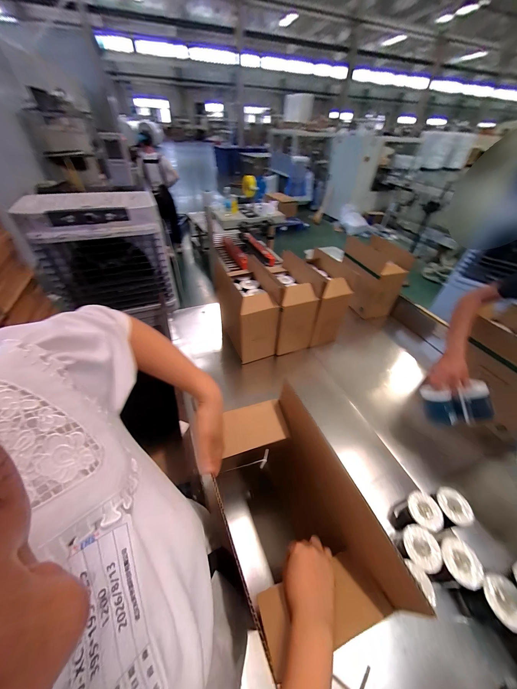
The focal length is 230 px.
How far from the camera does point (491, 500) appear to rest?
39.76 inches

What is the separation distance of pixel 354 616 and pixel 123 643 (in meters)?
0.345

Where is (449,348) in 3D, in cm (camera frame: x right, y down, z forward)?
(70.6, 1.6, 85.0)

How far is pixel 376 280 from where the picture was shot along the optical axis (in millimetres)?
1342

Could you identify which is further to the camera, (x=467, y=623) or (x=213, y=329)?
(x=213, y=329)

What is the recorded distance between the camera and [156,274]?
150.1cm

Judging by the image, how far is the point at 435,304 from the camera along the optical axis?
229.1 centimetres

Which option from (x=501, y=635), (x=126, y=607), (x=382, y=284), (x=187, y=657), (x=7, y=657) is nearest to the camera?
(x=7, y=657)

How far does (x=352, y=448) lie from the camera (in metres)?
1.241

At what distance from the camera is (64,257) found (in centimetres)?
121.5

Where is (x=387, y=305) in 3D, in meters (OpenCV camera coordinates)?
(0.813, -0.245, 1.449)

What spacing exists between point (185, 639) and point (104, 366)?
0.289 m

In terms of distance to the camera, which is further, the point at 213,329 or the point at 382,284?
the point at 213,329

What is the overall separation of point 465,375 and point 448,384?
5.8 cm

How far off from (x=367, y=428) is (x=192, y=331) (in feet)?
3.915

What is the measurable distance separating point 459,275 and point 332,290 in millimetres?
1717

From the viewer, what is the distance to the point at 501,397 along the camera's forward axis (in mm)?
856

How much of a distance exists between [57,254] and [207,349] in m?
0.935

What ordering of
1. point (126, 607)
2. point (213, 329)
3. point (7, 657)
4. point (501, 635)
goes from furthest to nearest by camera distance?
1. point (213, 329)
2. point (501, 635)
3. point (126, 607)
4. point (7, 657)

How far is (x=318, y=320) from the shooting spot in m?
1.207

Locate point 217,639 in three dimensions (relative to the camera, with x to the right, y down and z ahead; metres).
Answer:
(-0.058, 0.415, 0.323)

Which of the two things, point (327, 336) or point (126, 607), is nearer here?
point (126, 607)

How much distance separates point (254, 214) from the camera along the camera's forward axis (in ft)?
7.644
